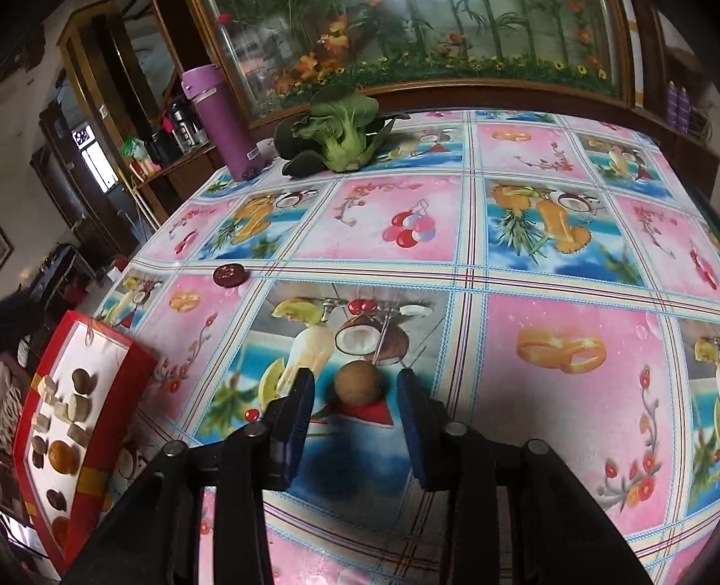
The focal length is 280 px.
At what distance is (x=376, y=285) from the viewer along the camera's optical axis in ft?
0.566

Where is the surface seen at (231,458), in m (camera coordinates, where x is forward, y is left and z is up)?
(0.061, 0.035, -0.044)

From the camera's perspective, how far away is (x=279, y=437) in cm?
7.3

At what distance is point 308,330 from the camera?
163 millimetres

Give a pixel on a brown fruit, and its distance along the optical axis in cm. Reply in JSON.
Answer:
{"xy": [358, 385], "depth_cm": 11.4}

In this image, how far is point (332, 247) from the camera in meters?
0.211

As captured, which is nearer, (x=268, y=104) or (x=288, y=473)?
(x=288, y=473)

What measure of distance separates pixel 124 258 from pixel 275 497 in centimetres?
365.1

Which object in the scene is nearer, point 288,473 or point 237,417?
point 288,473

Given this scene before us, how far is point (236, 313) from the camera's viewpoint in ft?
0.624

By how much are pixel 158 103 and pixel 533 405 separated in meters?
2.396

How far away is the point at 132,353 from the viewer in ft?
0.513

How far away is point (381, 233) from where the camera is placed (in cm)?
20.7

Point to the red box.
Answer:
(107, 405)

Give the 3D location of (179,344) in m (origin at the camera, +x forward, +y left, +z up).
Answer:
(0.186, 0.142, -0.040)

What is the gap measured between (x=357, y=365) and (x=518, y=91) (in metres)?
1.150

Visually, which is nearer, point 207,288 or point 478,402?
point 478,402

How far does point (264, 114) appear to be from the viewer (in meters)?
1.121

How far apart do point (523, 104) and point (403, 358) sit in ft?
3.731
